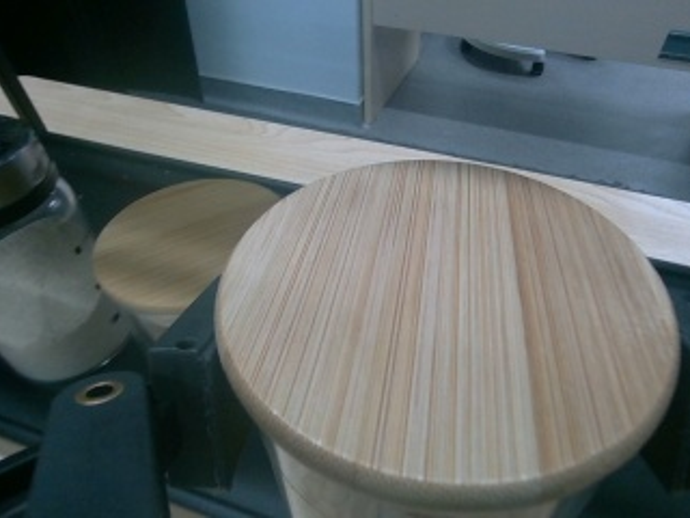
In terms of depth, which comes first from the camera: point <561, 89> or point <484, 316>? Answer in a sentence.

The nearer one is point <484, 316>.

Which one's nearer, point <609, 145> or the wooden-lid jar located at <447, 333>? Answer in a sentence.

The closer one is the wooden-lid jar located at <447, 333>.

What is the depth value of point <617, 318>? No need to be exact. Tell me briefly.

Depth: 7 centimetres.

